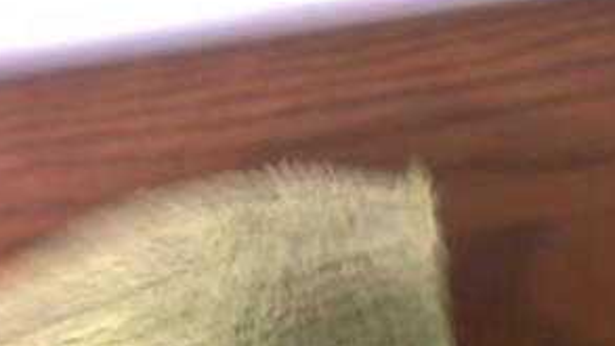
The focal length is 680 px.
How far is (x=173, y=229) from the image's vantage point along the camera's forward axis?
17.3cm

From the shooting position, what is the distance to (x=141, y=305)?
0.163 meters

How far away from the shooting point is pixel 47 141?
0.632 feet

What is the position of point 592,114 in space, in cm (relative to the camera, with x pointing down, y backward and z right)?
(-1.5, -16.8, 7.3)

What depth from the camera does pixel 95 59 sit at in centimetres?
20.0

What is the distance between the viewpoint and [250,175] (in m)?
0.178

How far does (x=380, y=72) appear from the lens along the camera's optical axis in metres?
0.183

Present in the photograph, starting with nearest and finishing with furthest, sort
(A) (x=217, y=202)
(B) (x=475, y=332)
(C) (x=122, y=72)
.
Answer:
(B) (x=475, y=332)
(A) (x=217, y=202)
(C) (x=122, y=72)

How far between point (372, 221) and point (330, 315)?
26 mm

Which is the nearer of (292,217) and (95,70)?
(292,217)

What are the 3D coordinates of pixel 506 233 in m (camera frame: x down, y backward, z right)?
(0.015, -0.160, 0.049)

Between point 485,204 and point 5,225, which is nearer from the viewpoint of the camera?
point 485,204

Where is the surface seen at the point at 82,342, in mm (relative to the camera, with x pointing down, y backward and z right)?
(39, -161, -51)

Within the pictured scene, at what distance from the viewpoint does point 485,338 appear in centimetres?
15.2

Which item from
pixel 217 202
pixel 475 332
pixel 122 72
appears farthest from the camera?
pixel 122 72

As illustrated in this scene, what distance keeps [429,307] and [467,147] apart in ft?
0.141

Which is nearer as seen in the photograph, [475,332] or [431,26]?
[475,332]

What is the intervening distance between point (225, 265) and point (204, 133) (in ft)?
0.131

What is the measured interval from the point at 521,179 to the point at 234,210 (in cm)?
7.2

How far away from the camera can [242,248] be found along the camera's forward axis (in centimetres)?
16.4

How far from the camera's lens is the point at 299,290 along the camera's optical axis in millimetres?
156

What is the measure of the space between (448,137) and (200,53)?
0.236ft

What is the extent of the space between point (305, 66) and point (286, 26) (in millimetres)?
14
